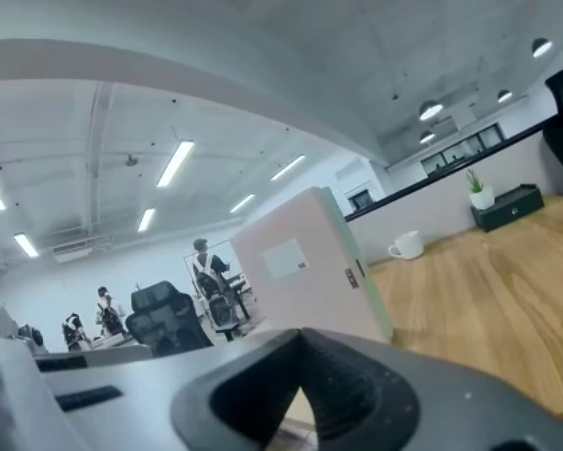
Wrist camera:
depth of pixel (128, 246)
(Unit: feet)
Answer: Around 15.7 ft
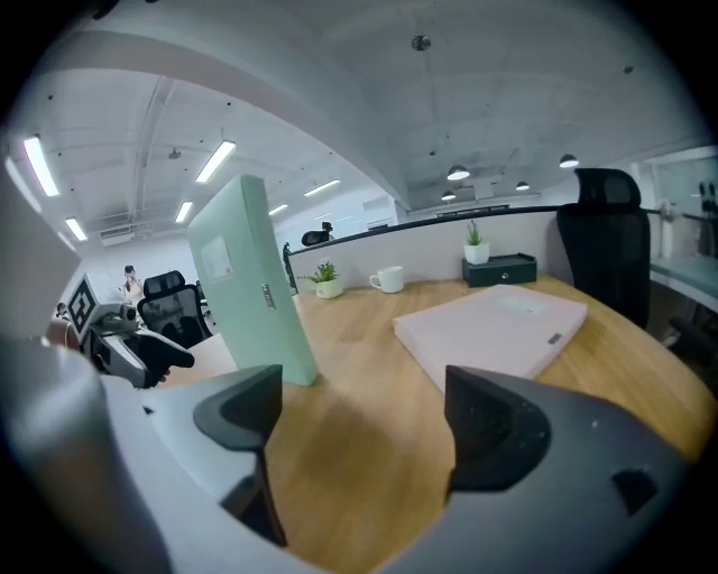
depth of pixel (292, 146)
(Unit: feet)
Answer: Around 9.8 ft
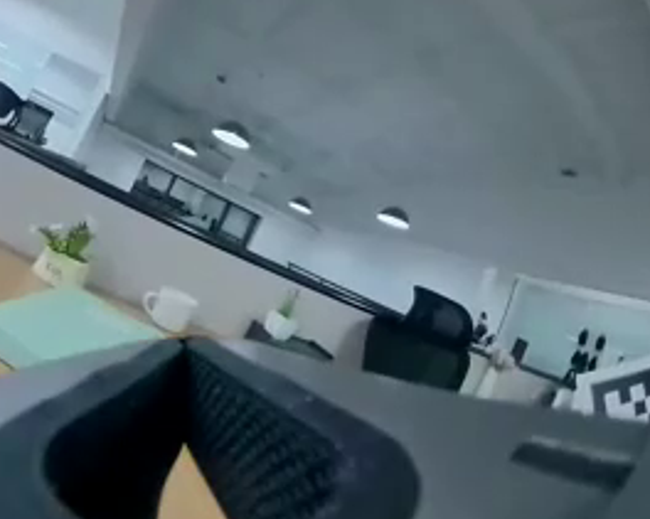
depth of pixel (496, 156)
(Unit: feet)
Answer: Around 16.7 ft
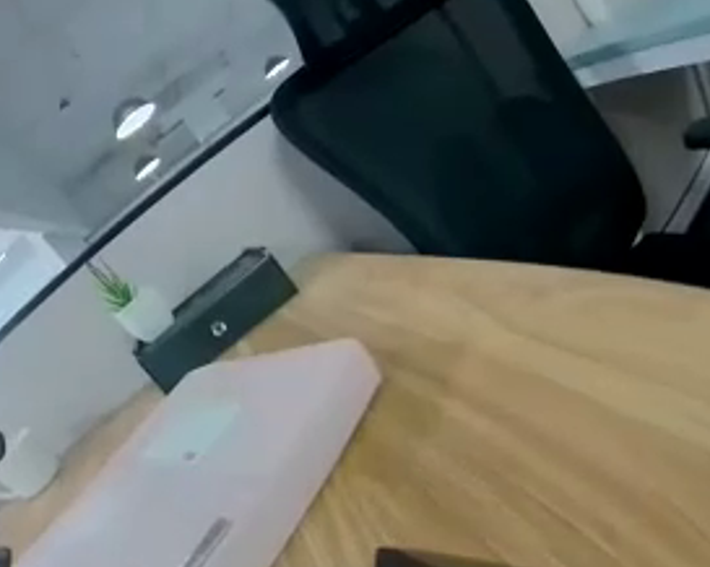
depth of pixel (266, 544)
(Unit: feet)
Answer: Around 0.6 ft
